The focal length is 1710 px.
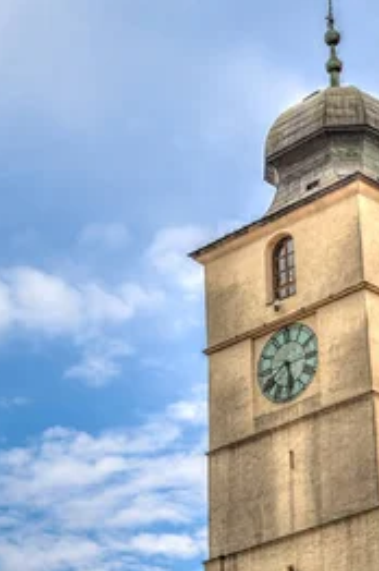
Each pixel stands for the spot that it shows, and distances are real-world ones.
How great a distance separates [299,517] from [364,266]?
275 inches

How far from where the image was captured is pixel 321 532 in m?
42.7

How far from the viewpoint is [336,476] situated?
4328 centimetres

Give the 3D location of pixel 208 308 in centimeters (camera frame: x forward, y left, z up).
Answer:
(4962, -53, -66)

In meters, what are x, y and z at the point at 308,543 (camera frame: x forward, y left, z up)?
(42.83, -2.99, -6.47)

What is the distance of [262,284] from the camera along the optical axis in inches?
1899

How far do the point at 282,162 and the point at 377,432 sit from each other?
35.0ft

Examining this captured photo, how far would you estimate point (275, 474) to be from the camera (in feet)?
147

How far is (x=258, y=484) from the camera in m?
45.0

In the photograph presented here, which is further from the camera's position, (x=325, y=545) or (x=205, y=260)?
(x=205, y=260)

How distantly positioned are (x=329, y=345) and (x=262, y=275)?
3.87 m

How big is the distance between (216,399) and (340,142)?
8318 millimetres

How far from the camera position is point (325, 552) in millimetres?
42361

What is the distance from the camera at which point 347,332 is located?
1777 inches

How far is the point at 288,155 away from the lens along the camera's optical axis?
50.5 m

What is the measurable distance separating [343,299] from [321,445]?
4.12 meters

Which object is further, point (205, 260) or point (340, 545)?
point (205, 260)

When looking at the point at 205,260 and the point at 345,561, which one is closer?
the point at 345,561

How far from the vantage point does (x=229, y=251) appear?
49.7m

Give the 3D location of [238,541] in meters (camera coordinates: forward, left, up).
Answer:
(44.58, -1.29, -6.69)

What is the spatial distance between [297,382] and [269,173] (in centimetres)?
810
